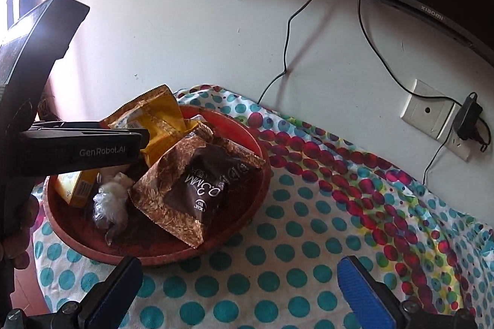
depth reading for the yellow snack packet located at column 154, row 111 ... 31.2 centimeters
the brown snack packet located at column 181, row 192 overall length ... 12.3 centimeters
